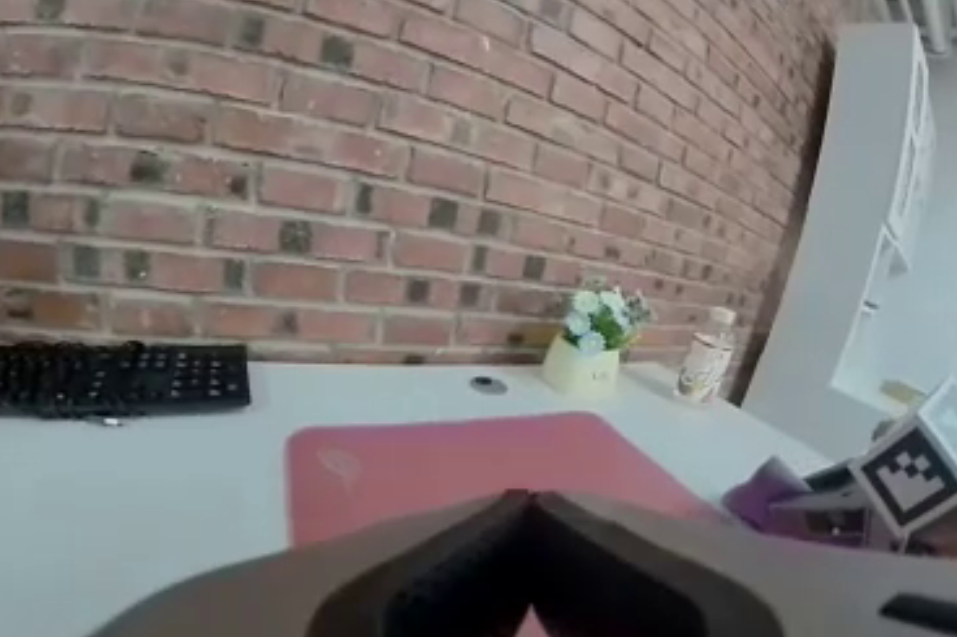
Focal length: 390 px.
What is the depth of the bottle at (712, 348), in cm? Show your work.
Physical size ≈ 17.4 cm
Opposite edges: (689, 402), (728, 311)
Size in pixels = √((728 − 689)² + (402 − 311)²) = 99 px
Depth = focal length × physical size / size in pixels = 390 × 17.4 / 99 = 68.5 cm
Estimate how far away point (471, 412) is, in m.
0.490
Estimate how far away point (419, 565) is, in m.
0.068
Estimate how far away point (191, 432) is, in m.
0.295
